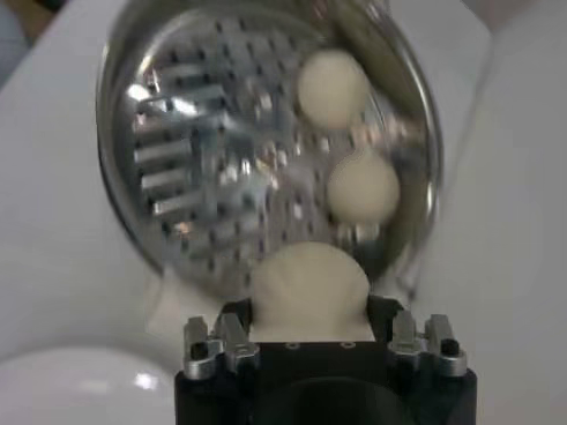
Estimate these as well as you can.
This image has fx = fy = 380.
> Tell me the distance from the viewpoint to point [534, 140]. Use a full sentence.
Point [534, 140] has a depth from the camera of 56.1 cm.
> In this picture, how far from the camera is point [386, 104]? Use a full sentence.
Measured from the camera, point [386, 104] is 39.2 cm away.
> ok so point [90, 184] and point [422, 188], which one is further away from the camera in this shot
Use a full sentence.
As for point [90, 184] and point [422, 188], the farther away is point [90, 184].
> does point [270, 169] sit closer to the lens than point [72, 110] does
Yep
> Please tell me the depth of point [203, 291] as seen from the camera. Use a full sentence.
Looking through the camera, point [203, 291] is about 32.3 cm away.
